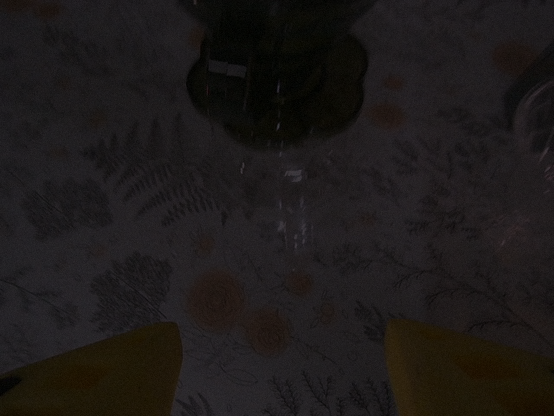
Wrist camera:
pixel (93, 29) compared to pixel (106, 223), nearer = pixel (106, 223)
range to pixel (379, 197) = 25.9 cm
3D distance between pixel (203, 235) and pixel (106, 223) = 7.6 cm
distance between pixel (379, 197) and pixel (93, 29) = 32.4 cm
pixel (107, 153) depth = 27.9 cm
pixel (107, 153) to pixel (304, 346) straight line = 21.6 cm
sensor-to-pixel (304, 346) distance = 21.8 cm
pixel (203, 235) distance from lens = 24.9 cm
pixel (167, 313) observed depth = 22.8 cm
